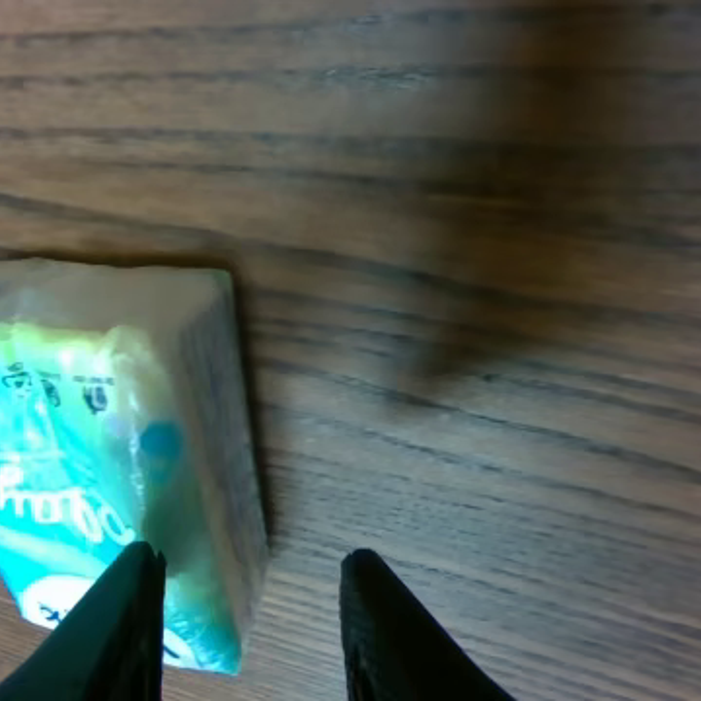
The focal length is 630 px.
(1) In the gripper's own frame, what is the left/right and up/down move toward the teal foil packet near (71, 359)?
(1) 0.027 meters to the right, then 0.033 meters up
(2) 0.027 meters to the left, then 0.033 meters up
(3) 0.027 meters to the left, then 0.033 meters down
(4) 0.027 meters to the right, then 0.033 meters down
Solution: 2
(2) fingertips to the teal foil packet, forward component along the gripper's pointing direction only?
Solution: 0.008 meters
